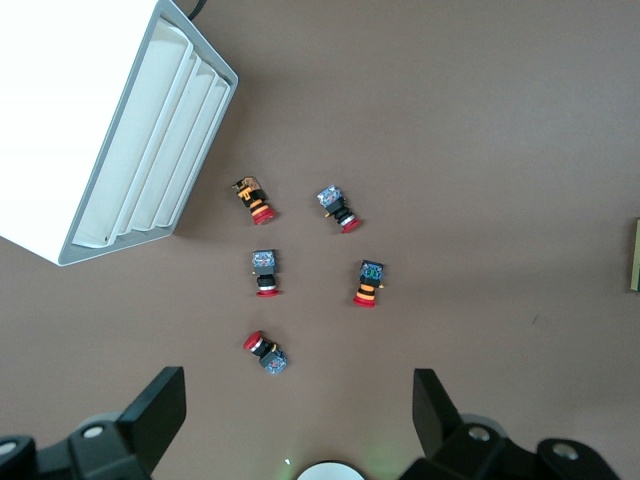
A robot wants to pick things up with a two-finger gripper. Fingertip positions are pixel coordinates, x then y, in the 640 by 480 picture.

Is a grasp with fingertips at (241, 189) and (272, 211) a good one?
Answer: No

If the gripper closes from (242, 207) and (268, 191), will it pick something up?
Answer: Yes

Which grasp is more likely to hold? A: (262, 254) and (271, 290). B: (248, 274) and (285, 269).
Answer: B

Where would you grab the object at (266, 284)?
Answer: [[251, 273], [281, 271]]

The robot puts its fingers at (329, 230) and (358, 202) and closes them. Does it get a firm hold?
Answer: Yes

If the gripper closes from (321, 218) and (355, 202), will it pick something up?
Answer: Yes

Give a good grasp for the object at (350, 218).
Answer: [[325, 218], [351, 201]]

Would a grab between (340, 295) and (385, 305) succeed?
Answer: Yes

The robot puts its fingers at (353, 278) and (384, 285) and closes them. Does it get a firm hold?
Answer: Yes

